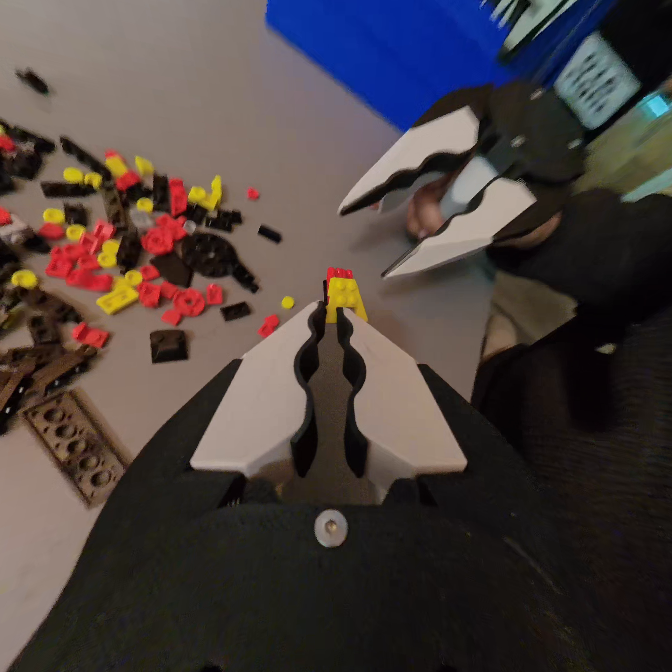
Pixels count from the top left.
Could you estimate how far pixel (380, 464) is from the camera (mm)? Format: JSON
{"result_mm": 69}

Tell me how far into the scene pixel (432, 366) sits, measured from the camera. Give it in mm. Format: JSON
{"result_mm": 235}

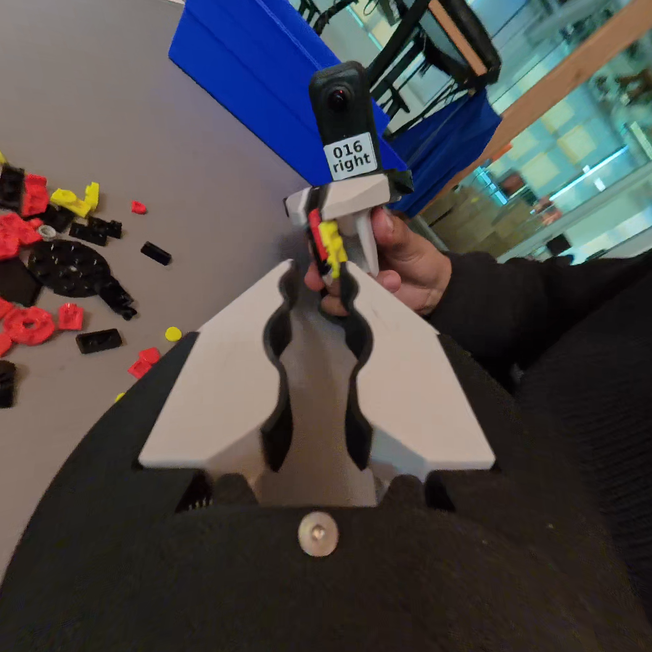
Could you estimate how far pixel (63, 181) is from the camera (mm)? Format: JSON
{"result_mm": 182}

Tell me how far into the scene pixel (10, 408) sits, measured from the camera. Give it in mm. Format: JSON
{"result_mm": 123}

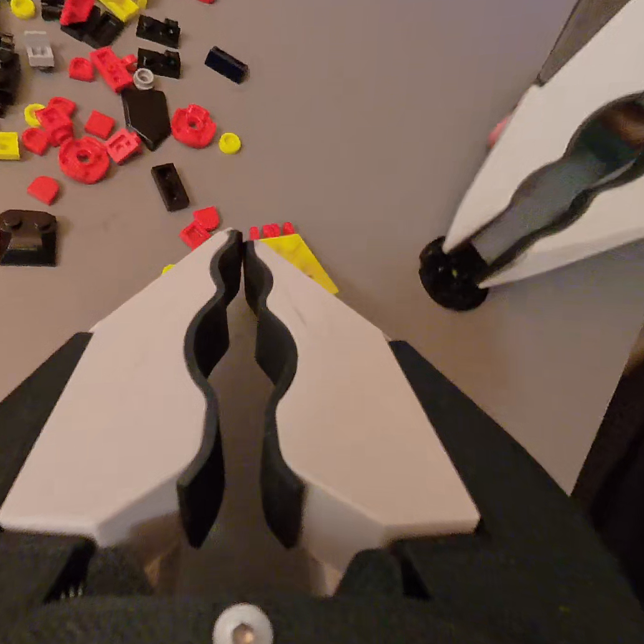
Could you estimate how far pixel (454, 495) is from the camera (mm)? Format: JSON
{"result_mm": 73}

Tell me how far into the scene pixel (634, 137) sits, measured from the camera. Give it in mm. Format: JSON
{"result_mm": 235}

